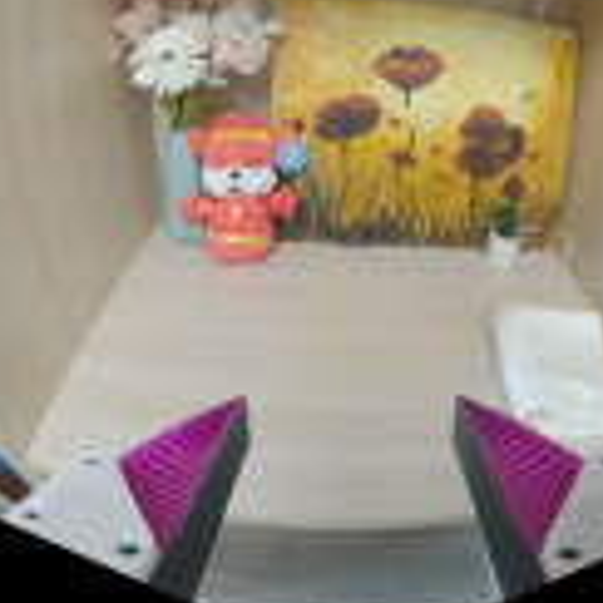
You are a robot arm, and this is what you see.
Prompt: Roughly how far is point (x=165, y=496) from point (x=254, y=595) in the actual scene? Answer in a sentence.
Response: The direct distance between point (x=165, y=496) and point (x=254, y=595) works out to 109.4 centimeters.

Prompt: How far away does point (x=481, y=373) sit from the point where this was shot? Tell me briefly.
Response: The z-distance from the camera to point (x=481, y=373) is 48.2 centimeters.

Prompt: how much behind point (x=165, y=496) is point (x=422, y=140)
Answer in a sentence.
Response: Measured from the camera, point (x=422, y=140) sits behind point (x=165, y=496) by 51.2 centimeters.

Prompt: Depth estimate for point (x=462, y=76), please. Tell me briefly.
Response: The depth at point (x=462, y=76) is 55.4 centimeters.

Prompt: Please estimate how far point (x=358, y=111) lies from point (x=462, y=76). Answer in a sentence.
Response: A straight line from point (x=358, y=111) to point (x=462, y=76) would be 17.1 centimeters long.

